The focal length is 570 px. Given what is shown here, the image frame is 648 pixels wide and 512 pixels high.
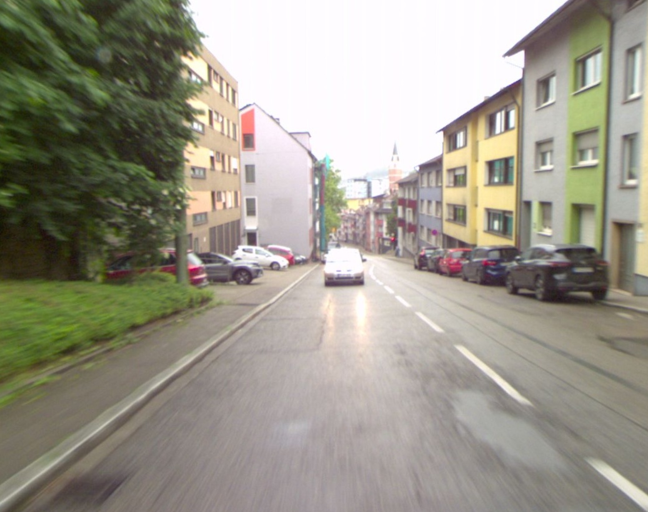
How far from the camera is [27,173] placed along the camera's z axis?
30.9 ft

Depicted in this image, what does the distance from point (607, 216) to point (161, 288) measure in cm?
1441

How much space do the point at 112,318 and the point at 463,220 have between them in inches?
1417

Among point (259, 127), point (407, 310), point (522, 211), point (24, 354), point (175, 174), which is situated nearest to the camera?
point (24, 354)

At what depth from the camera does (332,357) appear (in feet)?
28.4

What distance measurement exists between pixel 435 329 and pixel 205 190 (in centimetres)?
2563

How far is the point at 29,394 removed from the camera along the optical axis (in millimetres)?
5976

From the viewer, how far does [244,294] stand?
67.6 ft

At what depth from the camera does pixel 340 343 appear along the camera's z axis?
9764mm

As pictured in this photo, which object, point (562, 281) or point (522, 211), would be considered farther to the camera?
point (522, 211)

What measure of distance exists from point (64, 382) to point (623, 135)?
56.4 feet

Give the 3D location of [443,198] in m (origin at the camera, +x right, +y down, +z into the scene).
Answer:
(10.52, -5.05, 49.92)

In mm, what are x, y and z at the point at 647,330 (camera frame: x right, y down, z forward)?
(6430, 1483, 11199)

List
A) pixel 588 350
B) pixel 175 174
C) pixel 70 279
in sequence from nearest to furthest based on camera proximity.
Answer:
pixel 588 350 < pixel 175 174 < pixel 70 279

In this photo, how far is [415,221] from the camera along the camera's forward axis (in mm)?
68448

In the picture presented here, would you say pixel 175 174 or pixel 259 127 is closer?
pixel 175 174

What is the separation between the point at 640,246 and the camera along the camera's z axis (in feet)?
54.4

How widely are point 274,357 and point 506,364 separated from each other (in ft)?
11.2

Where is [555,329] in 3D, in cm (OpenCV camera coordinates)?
(458, 145, 1115)

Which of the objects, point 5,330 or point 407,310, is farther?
point 407,310

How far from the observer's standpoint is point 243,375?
7.62 meters

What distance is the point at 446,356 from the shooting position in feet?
28.0

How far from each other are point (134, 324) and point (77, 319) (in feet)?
4.60
